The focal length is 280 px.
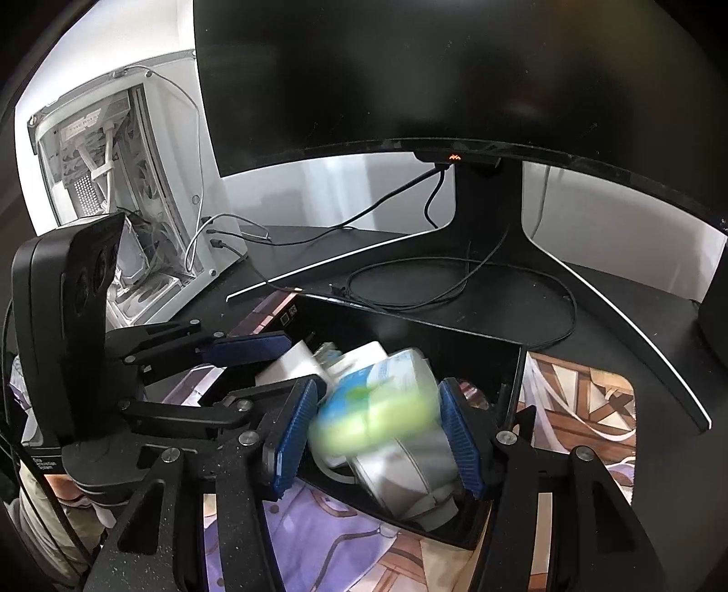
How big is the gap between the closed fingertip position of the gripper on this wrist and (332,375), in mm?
63

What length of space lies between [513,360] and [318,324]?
153mm

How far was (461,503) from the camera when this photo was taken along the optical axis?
11.8cm

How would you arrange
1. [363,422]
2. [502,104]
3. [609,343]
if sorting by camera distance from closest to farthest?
[363,422] → [502,104] → [609,343]

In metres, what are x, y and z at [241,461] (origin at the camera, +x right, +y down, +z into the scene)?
(-0.037, 0.040, 0.063)

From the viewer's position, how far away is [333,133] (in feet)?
0.66

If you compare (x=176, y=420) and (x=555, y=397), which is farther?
(x=555, y=397)

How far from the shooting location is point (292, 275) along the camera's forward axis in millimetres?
362

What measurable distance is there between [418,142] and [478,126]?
47mm

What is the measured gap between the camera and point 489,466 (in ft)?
0.22

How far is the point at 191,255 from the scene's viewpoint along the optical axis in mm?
375

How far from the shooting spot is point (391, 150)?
0.625 ft

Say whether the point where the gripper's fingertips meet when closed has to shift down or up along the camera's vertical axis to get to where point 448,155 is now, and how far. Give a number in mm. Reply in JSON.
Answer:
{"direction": "up", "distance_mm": 152}

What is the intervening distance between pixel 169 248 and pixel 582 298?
0.64 m

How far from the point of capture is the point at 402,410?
10.2 cm

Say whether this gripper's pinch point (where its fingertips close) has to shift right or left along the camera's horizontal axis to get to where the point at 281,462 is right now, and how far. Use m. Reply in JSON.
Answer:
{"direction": "left", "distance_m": 0.028}

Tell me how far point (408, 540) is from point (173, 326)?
20.6 cm

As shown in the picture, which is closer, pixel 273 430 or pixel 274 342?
pixel 273 430

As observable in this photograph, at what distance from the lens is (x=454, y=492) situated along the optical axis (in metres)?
0.11

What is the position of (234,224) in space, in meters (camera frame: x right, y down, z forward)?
(-0.250, -0.159, 0.423)

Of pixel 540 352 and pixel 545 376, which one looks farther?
pixel 540 352

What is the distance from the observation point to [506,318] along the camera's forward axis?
0.880 ft

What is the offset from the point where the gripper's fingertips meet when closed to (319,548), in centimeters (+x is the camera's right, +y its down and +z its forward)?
(-3.9, 11.5, 0.3)

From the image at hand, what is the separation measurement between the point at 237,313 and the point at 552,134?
38.6cm

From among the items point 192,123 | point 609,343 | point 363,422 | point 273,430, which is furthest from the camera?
point 192,123

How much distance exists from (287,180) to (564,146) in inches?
27.93

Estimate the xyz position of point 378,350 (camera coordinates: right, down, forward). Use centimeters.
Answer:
(0.1, 2.5, 19.7)
